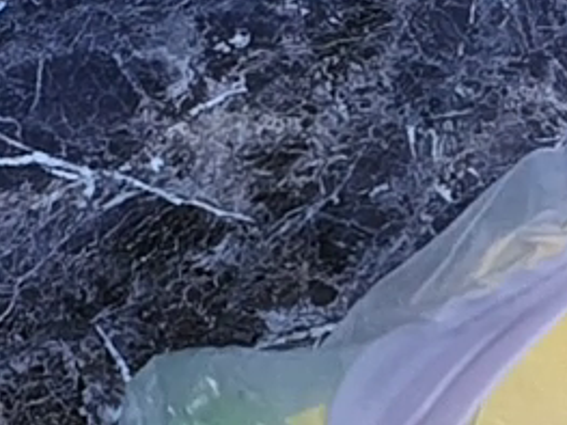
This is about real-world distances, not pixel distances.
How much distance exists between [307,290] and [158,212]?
3.62 inches

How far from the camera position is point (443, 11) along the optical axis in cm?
54.1

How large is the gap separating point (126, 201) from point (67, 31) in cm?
11.6

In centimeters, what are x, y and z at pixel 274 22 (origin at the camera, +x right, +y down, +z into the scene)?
(-0.6, -12.6, 48.3)

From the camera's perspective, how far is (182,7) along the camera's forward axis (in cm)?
46.3

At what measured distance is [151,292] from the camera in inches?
15.04

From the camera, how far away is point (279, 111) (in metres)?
0.455

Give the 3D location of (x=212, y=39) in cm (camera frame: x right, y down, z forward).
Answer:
(-4.6, -10.9, 46.1)

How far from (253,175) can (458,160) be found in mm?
145

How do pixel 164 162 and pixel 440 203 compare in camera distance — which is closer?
pixel 164 162

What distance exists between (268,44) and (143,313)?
0.651 feet

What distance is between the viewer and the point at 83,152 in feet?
1.315

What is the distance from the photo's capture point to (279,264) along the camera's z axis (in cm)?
41.2

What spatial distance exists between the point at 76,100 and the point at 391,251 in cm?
20.4

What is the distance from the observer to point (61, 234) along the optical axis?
0.379 m

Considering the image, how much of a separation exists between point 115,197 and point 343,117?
15.7cm

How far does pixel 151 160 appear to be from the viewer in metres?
0.413

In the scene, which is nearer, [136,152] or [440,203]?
[136,152]

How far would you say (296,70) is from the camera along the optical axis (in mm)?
472

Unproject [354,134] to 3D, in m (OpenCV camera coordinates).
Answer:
(0.045, -0.049, 0.465)
